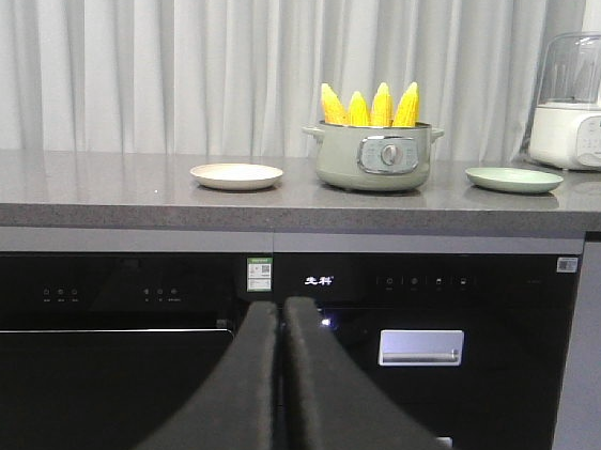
<question>Tell me the distance from the camera to the pale green electric pot near (x=372, y=156). In cm, please. Digits only.</question>
<answer>101.7</answer>
<question>camera-to-point at (x=278, y=121) minus camera-to-point at (x=8, y=357)? In cm, please. Digits only.</question>
<answer>57.2</answer>
<question>How far off is the point at (x=169, y=348) from whoever took this picture? In cm, please. Digits only.</question>
<answer>97.1</answer>
<question>the point at (x=558, y=150) further from lens than the point at (x=387, y=165)
True or false?</question>
<answer>True.</answer>
<question>How far from the camera would you say the point at (x=45, y=345) is? In cm, please. Digits only.</question>
<answer>94.3</answer>
<question>Quick sanity check: the point at (x=374, y=358) more than 50 centimetres out from the camera? True or false?</question>
<answer>True.</answer>
